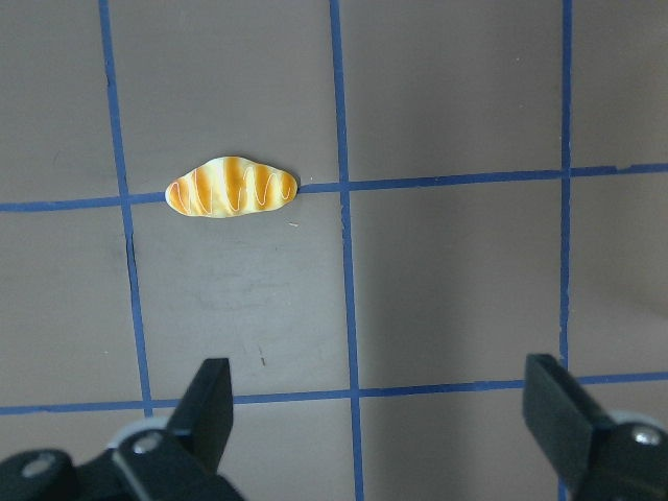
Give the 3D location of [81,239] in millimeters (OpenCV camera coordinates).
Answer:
(-287, -10, 537)

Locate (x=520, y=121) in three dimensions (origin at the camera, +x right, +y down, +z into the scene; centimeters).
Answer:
(18.9, -13.6, 51.9)

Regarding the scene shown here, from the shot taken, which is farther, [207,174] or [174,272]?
[174,272]

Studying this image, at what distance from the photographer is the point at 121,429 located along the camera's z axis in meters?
0.564

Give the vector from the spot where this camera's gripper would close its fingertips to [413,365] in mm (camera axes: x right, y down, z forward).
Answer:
(70, 95, 398)

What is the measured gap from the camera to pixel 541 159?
52.4 centimetres

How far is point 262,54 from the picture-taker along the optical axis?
0.509 metres

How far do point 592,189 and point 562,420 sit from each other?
18.73 inches

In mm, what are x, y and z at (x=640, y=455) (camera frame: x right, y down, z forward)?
(57, 40, 94)

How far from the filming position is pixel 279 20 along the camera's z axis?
0.505m

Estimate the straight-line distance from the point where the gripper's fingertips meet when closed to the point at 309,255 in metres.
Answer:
0.384

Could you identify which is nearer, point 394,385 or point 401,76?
point 401,76

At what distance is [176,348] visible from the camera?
0.554 metres

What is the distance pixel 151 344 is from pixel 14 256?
0.179m

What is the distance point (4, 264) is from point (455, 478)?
1.870 feet

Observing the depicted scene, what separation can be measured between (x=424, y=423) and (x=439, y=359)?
79 mm

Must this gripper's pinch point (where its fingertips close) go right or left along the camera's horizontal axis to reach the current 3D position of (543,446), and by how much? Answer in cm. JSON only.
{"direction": "right", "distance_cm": 4.3}

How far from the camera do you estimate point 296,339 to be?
0.553 meters

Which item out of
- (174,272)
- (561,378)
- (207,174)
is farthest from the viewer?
(174,272)

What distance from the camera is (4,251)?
1.767 ft

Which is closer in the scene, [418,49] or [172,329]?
[418,49]

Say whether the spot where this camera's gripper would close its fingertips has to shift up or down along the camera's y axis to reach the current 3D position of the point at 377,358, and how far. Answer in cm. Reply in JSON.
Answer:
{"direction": "down", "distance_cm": 8.6}

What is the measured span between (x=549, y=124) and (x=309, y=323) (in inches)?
13.28

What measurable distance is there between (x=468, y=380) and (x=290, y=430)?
21.3cm

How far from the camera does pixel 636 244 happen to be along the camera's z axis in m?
0.538

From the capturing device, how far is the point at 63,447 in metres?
0.571

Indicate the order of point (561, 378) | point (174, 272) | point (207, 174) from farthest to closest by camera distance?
point (174, 272) → point (207, 174) → point (561, 378)
